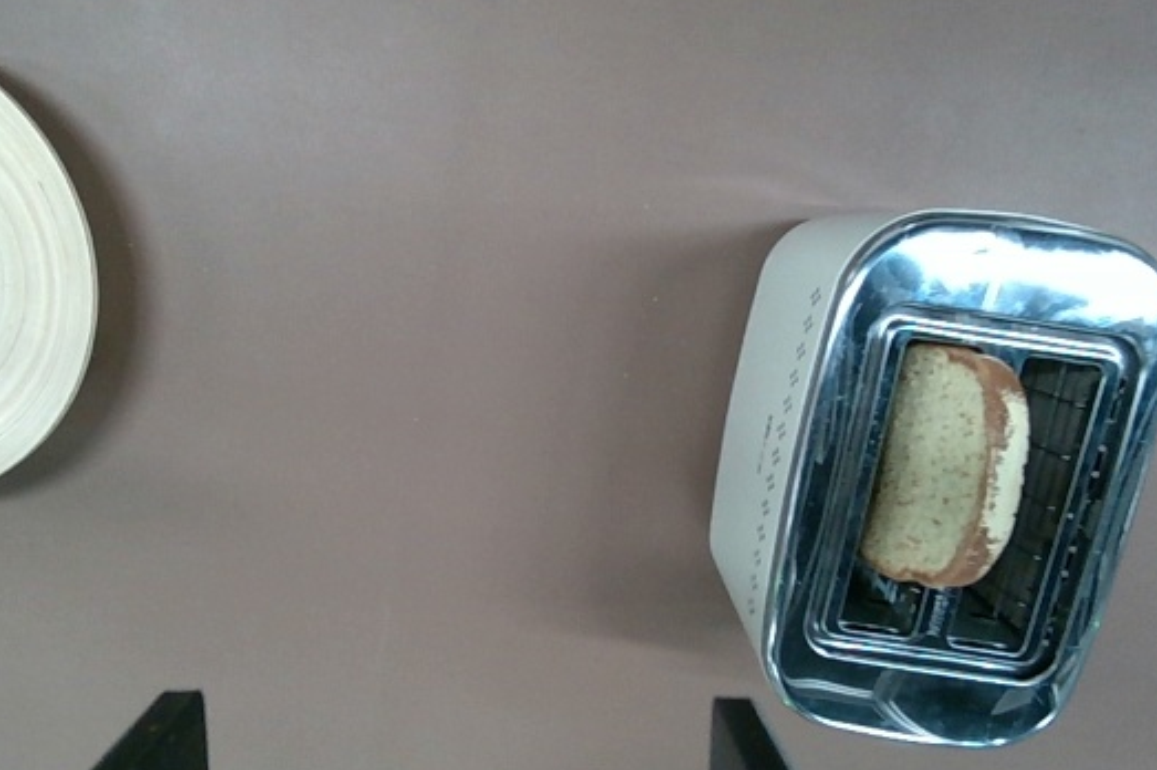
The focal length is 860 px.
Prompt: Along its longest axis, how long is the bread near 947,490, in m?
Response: 0.100 m

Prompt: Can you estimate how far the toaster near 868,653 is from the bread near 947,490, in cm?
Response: 9.7 cm

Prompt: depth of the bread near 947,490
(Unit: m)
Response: 0.356 m

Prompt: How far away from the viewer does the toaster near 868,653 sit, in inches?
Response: 15.9 in

